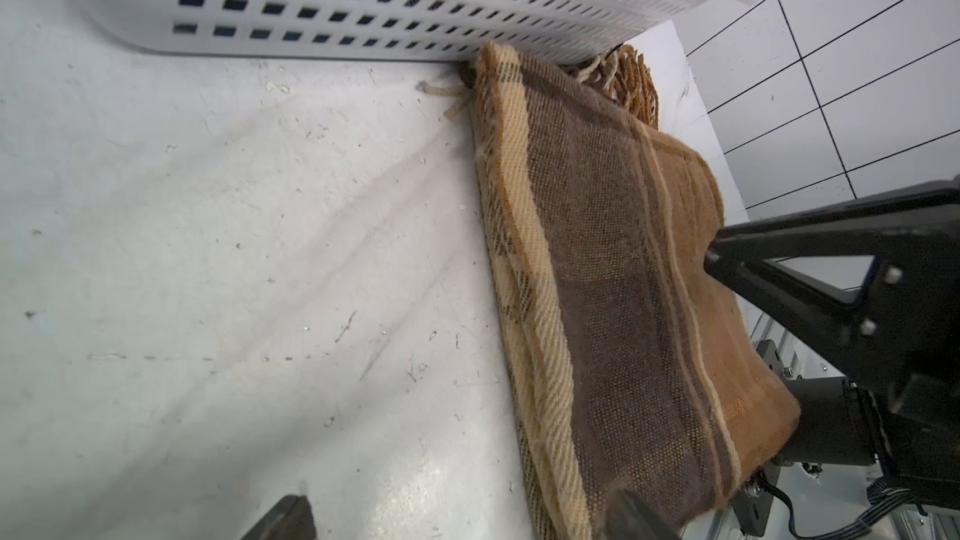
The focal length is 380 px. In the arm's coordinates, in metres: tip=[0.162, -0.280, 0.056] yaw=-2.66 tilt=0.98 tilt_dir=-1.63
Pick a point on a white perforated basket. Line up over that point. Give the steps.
White perforated basket: pixel (424, 8)
Going straight down, the gripper lands at: (362, 483)
Offset right in the image ~ -0.005 m (as if seen from straight overhead; perspective puts the point's pixel right of the landing spot)
Offset up in the image ~ 0.156 m
Image right, in the arm's axes = (cos(yaw), sin(yaw)) = (cos(-2.66), sin(-2.66)) = (-0.886, -0.463)
Image up, in the arm's axes = (-sin(yaw), cos(yaw)) = (0.463, -0.886)
Move = offset right * image right + offset up * image up = -0.005 * (-0.886, -0.463) + 0.156 * (0.463, -0.886) = (0.077, -0.136) m
Target = tip + move = (0.162, -0.280) + (0.077, -0.136) = (0.239, -0.416) m
Distance to move = sqrt(0.077**2 + (-0.136)**2) = 0.156 m
Lined up before moving (within 0.02 m)? 0.156 >= 0.02, so no
